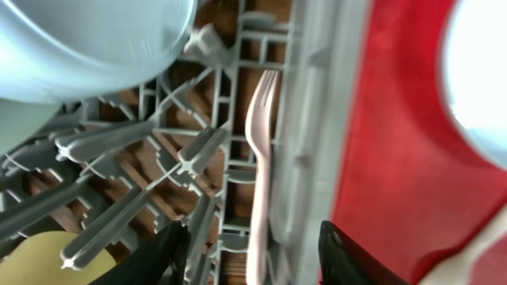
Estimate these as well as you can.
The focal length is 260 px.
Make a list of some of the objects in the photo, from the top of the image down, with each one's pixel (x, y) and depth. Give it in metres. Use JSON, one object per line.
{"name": "light blue bowl", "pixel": [51, 51], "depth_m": 0.081}
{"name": "white plastic fork", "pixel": [257, 121], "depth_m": 0.175}
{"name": "gray dish rack", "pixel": [189, 124], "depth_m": 0.191}
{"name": "red tray", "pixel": [413, 193], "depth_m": 0.212}
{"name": "white plastic fork", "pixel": [458, 269], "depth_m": 0.220}

